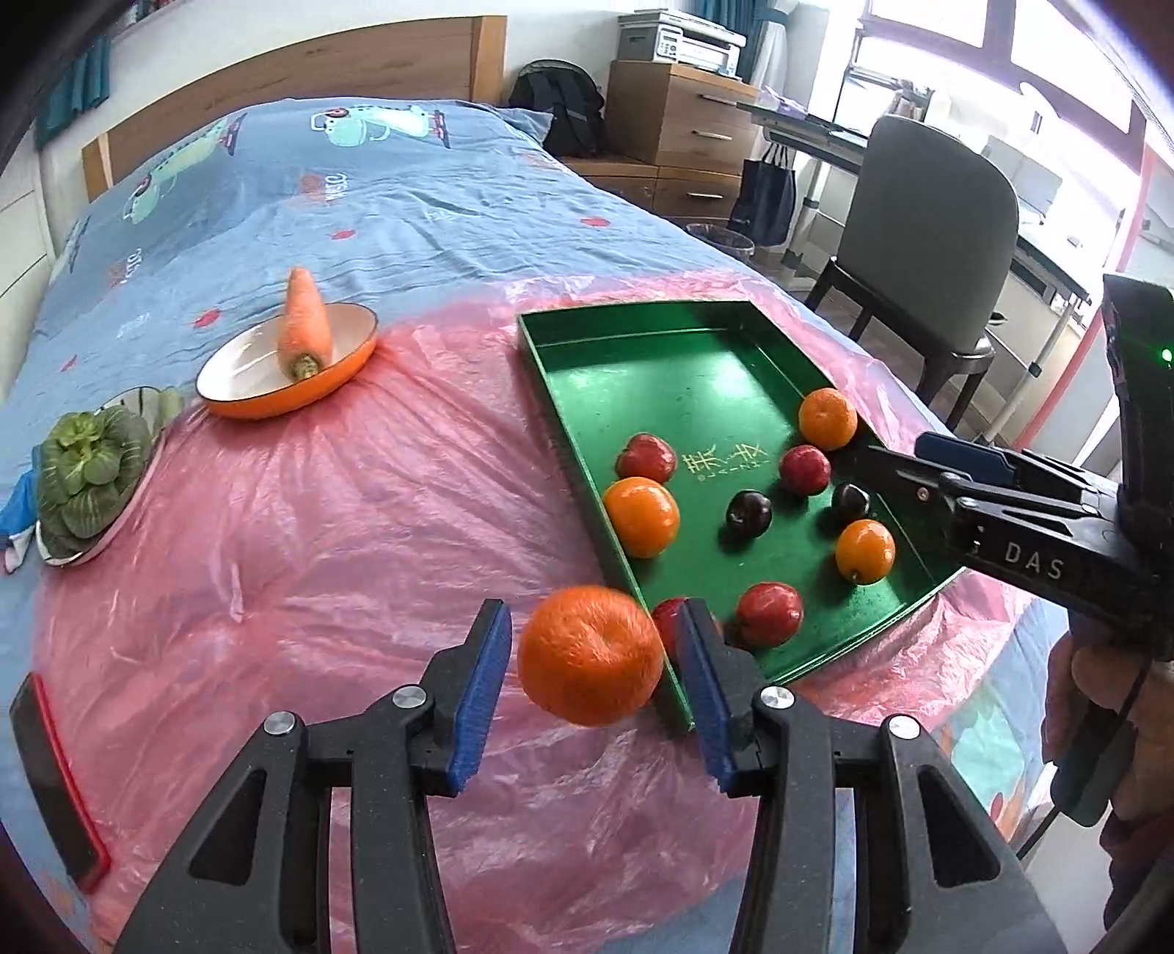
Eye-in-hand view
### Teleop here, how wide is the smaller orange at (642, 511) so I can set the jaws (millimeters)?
roughly 34 millimeters

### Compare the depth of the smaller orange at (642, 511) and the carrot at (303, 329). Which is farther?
The more distant is the carrot.

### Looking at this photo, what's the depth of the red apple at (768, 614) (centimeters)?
About 19.7 centimeters from the camera.

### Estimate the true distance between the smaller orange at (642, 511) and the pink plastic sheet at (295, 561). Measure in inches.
Around 7.3 inches.

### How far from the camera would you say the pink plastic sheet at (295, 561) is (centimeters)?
20.3 centimeters from the camera.

